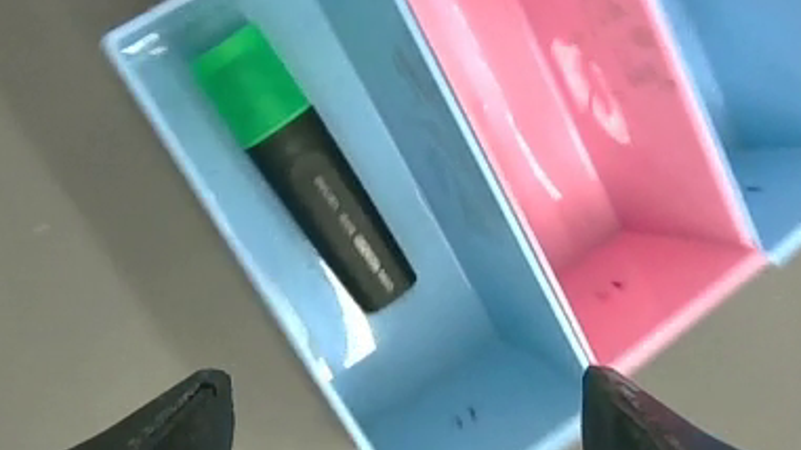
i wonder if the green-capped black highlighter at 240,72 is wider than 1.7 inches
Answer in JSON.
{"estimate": false}
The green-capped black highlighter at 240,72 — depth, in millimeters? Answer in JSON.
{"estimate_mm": 260}
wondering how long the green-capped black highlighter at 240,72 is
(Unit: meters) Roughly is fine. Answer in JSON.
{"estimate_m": 0.10}
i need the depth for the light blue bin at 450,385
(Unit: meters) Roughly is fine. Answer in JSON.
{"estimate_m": 0.31}
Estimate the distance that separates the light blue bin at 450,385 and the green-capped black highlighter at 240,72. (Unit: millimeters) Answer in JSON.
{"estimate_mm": 136}
